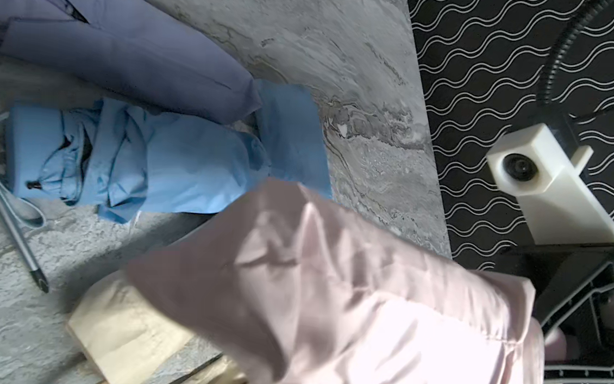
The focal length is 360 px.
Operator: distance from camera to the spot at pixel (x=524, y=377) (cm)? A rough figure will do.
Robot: 16 cm
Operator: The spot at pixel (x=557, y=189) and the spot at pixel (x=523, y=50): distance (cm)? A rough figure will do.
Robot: 56 cm
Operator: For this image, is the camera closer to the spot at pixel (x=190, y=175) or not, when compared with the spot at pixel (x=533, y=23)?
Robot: yep
